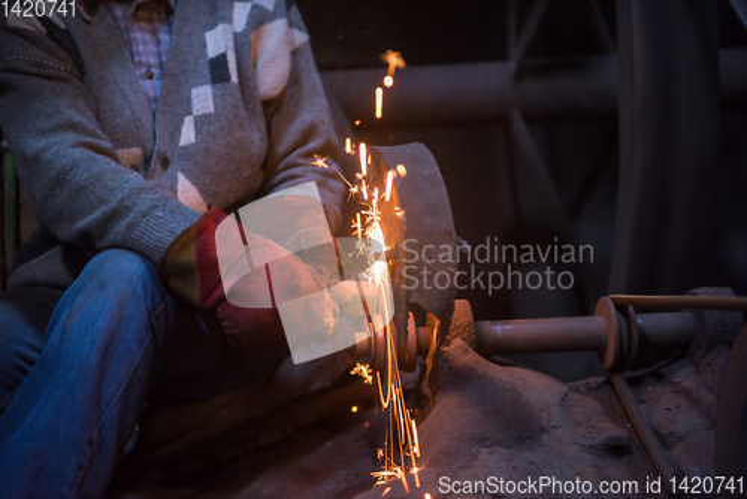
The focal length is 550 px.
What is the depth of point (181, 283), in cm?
73.8
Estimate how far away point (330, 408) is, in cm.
107.4
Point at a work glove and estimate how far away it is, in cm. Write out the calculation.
Pixel: (256, 277)
Edge pixels: (165, 253), (335, 302)
Size in pixels = sqrt((335 - 165)^2 + (302 - 253)^2) = 177 px
True size ≈ 23.3 cm
Depth = focal length * true size / size in pixels = 550 * 23.3 / 177 = 72.4 cm
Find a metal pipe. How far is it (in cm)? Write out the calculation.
Pixel: (577, 333)
Edge pixels: (477, 338), (695, 326)
Size in pixels = sqrt((695 - 477)^2 + (338 - 326)^2) = 218 px
True size ≈ 36.2 cm
Depth = focal length * true size / size in pixels = 550 * 36.2 / 218 = 91.3 cm
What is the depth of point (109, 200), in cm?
77.7
